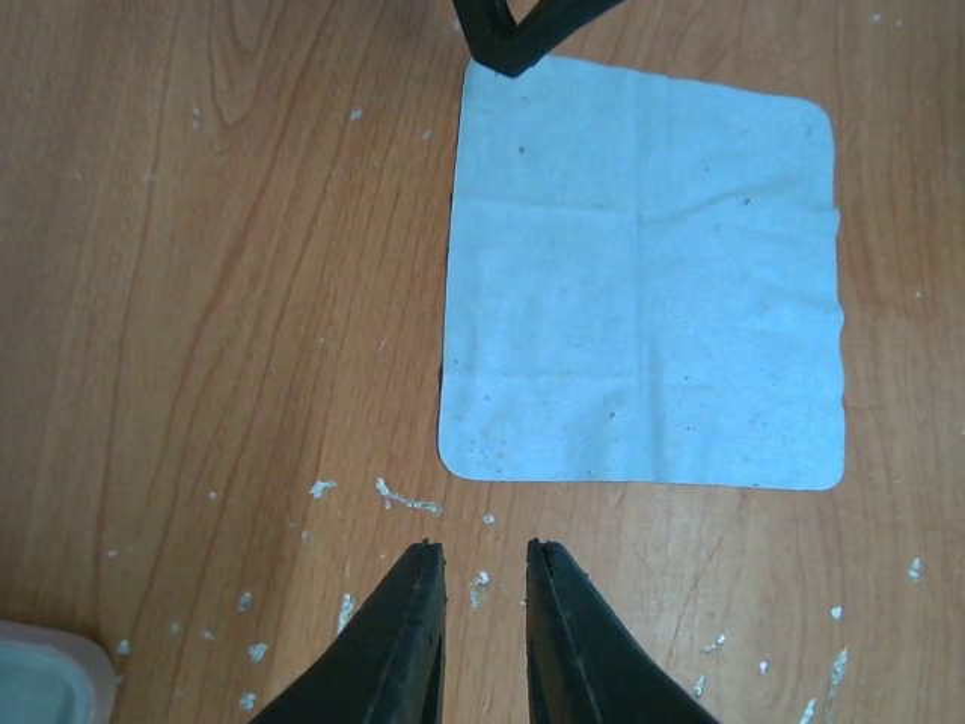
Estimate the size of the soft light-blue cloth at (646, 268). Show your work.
Actual size ≈ 13.9 cm
Edges: (640, 480), (652, 76)
Size in pixels = sqrt((652 - 640)^2 + (480 - 76)^2) = 404 px
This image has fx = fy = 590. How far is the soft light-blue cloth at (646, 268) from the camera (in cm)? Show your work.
Distance from the camera = focal length * actual size / size in pixels = 590 * 13.9 / 404 = 20.3 cm
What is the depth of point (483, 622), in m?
0.167
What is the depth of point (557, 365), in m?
0.182
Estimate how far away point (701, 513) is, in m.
0.182
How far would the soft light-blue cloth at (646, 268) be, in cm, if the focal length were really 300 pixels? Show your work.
Distance from the camera = focal length * actual size / size in pixels = 300 * 13.9 / 404 = 10.3 cm
